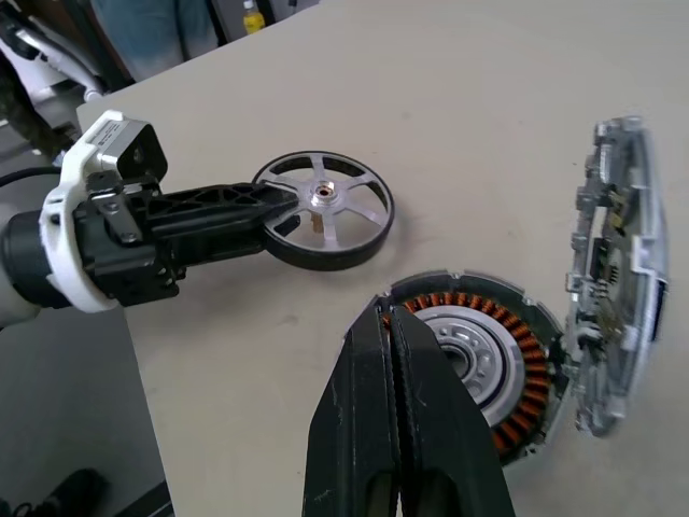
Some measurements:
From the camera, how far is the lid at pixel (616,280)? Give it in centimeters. It's roughly 11.1 cm from the lens.
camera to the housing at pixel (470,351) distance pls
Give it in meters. Its depth is about 0.164 m.
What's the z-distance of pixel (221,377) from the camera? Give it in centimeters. I'd estimate 21.5 cm.
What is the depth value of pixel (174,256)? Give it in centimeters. That's 20.9 cm.
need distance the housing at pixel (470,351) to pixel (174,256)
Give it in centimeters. It comes to 14.4 cm.
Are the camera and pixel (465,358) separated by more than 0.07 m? yes
